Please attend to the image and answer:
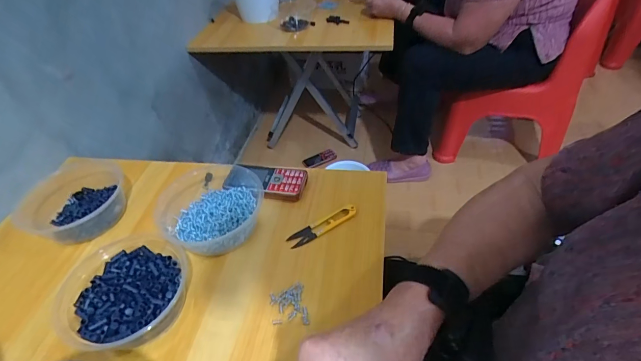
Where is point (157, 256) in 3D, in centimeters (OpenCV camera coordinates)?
(-19.9, 9.3, 42.7)

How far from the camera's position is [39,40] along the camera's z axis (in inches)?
23.68

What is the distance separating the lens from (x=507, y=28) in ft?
2.972

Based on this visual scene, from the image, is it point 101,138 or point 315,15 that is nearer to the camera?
point 101,138

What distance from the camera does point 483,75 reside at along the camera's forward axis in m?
1.027

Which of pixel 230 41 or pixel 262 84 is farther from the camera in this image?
pixel 262 84

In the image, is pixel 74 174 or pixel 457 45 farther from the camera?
pixel 457 45

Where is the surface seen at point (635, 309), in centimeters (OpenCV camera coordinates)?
(19.5, 8.0, 21.7)

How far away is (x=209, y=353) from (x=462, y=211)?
30.8 cm

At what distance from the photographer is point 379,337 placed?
0.249 m

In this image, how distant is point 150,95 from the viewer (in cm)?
88.7

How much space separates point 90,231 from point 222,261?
21.4 centimetres

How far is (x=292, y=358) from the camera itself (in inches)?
14.53

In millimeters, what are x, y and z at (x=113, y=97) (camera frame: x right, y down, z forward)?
(-452, -181, 762)

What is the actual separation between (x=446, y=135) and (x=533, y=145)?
40.1 cm

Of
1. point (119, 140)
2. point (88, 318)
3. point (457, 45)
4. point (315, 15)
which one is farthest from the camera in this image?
point (315, 15)

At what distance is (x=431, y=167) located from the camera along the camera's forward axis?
1.285m

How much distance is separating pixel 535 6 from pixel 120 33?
99.0 centimetres

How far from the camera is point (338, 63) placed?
1.616 meters

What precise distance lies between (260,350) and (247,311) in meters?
0.049

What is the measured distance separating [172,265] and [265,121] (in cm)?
130.5

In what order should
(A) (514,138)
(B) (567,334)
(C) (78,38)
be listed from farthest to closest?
(A) (514,138), (C) (78,38), (B) (567,334)

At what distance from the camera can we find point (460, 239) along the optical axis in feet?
1.063
